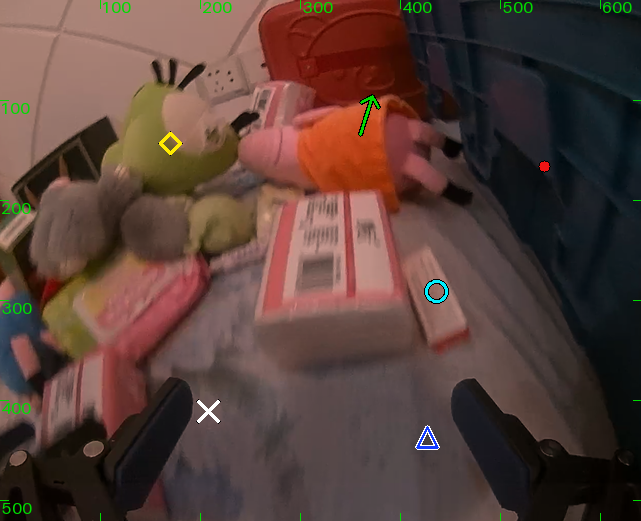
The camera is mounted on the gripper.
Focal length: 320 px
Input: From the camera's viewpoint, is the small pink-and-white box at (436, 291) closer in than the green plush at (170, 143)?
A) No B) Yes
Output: B
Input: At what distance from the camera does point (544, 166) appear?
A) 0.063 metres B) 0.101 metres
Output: B
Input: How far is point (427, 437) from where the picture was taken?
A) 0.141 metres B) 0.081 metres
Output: A
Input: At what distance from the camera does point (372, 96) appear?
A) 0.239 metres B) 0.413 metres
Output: B
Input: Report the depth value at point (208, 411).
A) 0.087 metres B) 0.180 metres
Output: B
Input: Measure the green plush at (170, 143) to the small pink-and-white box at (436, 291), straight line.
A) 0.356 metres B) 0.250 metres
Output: B
